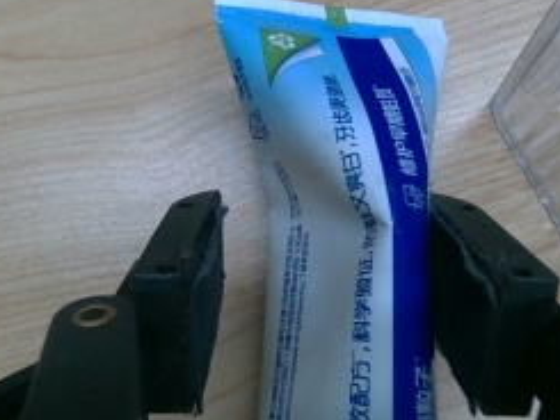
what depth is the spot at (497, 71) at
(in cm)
Around 13.7 cm.

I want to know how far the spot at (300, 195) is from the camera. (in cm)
10.8 cm.

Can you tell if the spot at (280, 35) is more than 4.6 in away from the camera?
nope

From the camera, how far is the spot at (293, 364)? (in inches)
Approximately 3.9 in.

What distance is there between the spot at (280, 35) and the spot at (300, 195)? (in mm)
Around 34 mm.

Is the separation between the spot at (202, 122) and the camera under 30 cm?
yep

